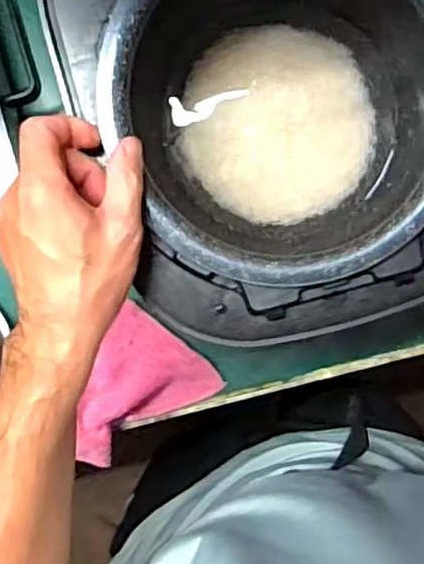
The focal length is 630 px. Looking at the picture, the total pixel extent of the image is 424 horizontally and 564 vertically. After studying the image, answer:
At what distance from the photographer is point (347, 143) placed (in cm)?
49.4

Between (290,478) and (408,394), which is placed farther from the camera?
(408,394)

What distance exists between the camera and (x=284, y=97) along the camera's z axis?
493 mm

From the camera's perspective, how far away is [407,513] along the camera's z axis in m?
0.38

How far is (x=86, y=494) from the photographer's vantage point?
79.5 centimetres

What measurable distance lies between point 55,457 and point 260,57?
1.073ft

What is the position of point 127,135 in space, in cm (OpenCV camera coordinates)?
(-5.3, -9.3, 40.3)

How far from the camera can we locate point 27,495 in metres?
0.36

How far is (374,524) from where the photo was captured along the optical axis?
1.211 feet

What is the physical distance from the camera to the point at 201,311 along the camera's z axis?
16.53 inches

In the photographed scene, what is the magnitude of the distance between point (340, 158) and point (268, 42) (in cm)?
10.7

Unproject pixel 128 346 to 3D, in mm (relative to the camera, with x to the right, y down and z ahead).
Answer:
(-78, 60, 603)

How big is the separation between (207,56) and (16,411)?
0.30 metres

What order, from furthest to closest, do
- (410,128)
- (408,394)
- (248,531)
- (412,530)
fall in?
(408,394)
(410,128)
(248,531)
(412,530)

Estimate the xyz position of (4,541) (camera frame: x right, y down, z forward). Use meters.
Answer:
(-0.111, 0.140, 0.352)

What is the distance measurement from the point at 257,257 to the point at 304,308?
0.05 metres

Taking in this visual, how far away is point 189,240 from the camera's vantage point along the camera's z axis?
0.40 metres

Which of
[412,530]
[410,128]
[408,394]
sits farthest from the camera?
[408,394]

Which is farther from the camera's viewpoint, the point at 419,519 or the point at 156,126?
the point at 156,126

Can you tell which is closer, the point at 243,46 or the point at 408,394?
the point at 243,46

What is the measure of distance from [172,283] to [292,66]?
0.21m

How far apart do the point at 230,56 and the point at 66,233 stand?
22.3 centimetres

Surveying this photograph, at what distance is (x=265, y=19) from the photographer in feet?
1.62
